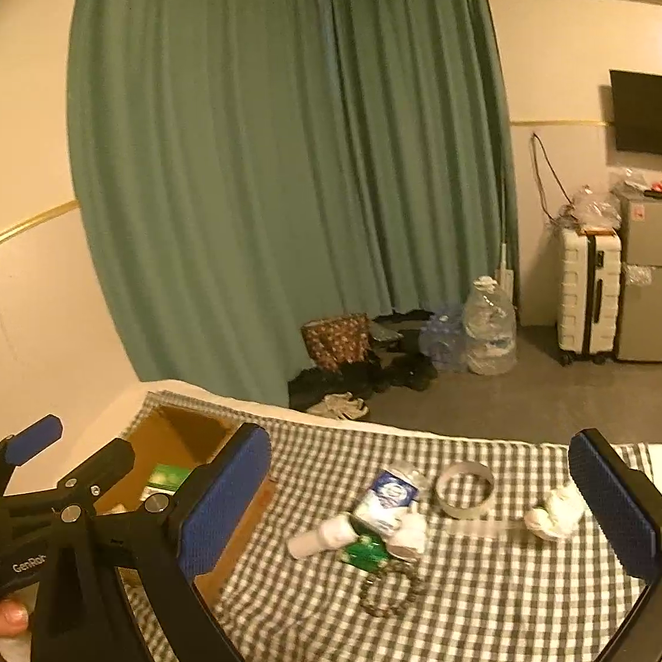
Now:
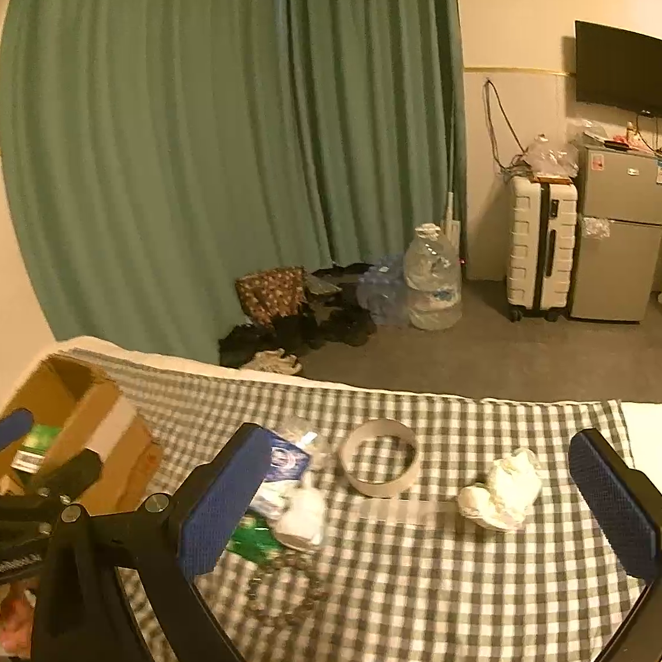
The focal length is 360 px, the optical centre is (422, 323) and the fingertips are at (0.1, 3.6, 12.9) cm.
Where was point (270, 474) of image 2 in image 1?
[386, 502]
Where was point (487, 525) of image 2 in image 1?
[545, 536]
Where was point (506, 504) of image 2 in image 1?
[559, 520]
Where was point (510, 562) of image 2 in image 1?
[561, 563]
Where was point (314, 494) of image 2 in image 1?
[419, 517]
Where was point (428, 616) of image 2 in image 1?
[501, 603]
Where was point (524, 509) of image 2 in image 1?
[572, 525]
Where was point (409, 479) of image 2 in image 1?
[487, 505]
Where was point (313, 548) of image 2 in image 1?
[416, 557]
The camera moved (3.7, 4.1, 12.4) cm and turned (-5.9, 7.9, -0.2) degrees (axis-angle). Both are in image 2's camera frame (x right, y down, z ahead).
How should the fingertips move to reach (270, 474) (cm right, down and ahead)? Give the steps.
In image 1: (386, 502)
Lens distortion: too large to triangulate
Depth: about 27.5 cm
Right of the camera: about -13.3 cm
Down from the camera: about 13.2 cm
Offset = (right, down, depth) - fingertips = (-13.3, 13.2, 27.5) - (0.1, 3.6, 12.9) = (-13.4, 9.6, 14.6) cm
If I closed now, would that point be between the fingertips? no
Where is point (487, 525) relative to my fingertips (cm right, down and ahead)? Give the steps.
In image 1: (545, 536)
Lens distortion: too large to triangulate
Depth: about 26.6 cm
Right of the camera: about 5.5 cm
Down from the camera: about 17.0 cm
Offset = (right, down, depth) - fingertips = (5.5, 17.0, 26.6) - (0.1, 3.6, 12.9) = (5.4, 13.4, 13.7) cm
If I closed now, would that point be between the fingertips? no
